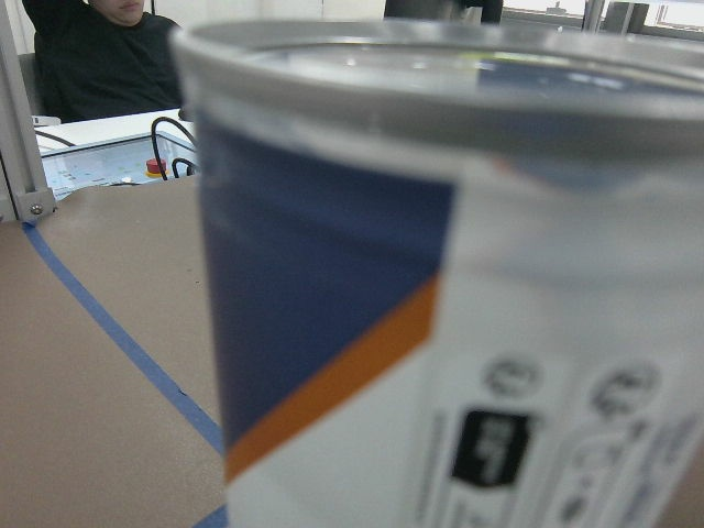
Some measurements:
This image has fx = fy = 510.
<question>What depth does the camera see the spot at pixel (201, 91) at? Measure in centimetres. Digits only.</question>
<answer>16.0</answer>
<question>What depth does the camera see the spot at pixel (496, 422) at? Measure in centimetres. Digits only.</question>
<answer>9.6</answer>
<question>What depth does the camera see the spot at pixel (317, 29) at? Measure in centimetres. Digits only.</question>
<answer>25.4</answer>
<question>What depth does the camera see the spot at pixel (366, 242) at? Measure in centimetres. Digits only.</question>
<answer>9.8</answer>
<question>What depth does the camera see the spot at pixel (579, 242) at? Measure in centimetres. Digits only.</question>
<answer>9.8</answer>
<question>What depth does the camera see the spot at pixel (185, 307) at? Measure in centimetres. Digits only.</question>
<answer>37.3</answer>
<question>Compute the norm of the vector from the spot at pixel (201, 91) to the spot at pixel (366, 242). Measure in centimetres. Digits only.</question>
<answer>9.4</answer>
